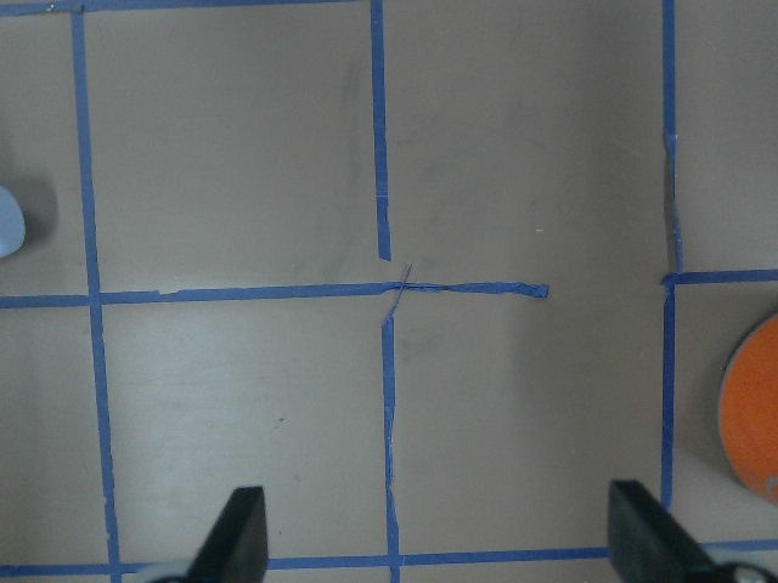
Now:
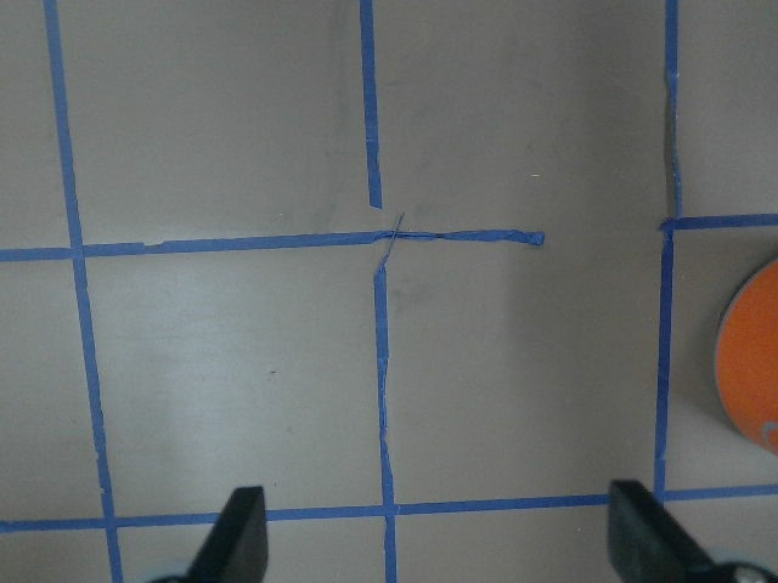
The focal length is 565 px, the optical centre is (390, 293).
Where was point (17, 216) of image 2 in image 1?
[39, 264]
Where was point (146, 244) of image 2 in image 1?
[162, 293]
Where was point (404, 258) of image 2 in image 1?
[411, 308]
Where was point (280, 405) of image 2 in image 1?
[287, 452]
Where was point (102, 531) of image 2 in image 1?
[106, 577]
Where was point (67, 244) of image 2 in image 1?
[85, 292]
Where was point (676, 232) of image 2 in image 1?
[677, 286]
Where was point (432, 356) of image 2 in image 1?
[438, 405]
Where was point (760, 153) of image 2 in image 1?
[757, 211]
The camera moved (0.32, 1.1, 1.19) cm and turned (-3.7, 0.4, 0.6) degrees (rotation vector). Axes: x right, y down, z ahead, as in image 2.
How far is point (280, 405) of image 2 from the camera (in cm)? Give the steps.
Match in image 1: (287, 452)
Lens distortion: small
With the camera's turn undone = (287, 452) rotated by (3.7, -0.4, -0.6) degrees = (286, 415)
Disparity in y = 415 − 405 = 10 px
Pixels from centre = 415 − 293 = 122 px
Depth = (focal length × move down − pixels from centre × move ahead) / disparity = (565 × 1.1 − 122 × 1.19) / 10 = (621.5 − 145.18) / 10 = 476.32 / 10 = 47.6 cm
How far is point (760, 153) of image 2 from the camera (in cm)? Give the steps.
Match in image 1: (757, 211)
Lens distortion: small
With the camera's turn undone = (757, 211) rotated by (3.7, -0.4, -0.6) degrees = (755, 170)
Disparity in y = 170 − 153 = 17 px
Pixels from centre = 170 − 293 = -123 px
Depth = (focal length × move down − pixels from centre × move ahead) / disparity = (565 × 1.1 − (-123) × 1.19) / 17 = (621.5 − (-146.37)) / 17 = 767.87 / 17 = 45.2 cm
